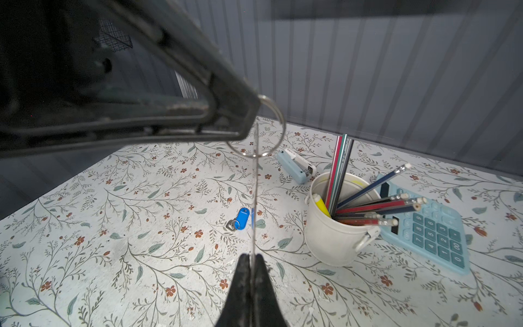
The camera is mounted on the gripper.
From the camera's view, the space between the stapler and the pale blue calculator lies on which side of the pale blue calculator, left or right? -> left
From the camera's view, is the claim 'the pale blue calculator is not left of the stapler' mistaken? -> no
If a portrait-mode effect kept the foreground crisp and blurred the background, which of the stapler or the pale blue calculator would end up blurrier? -> the stapler
Gripper's trailing side when heading for the white cup, camera view: left or right? -> left
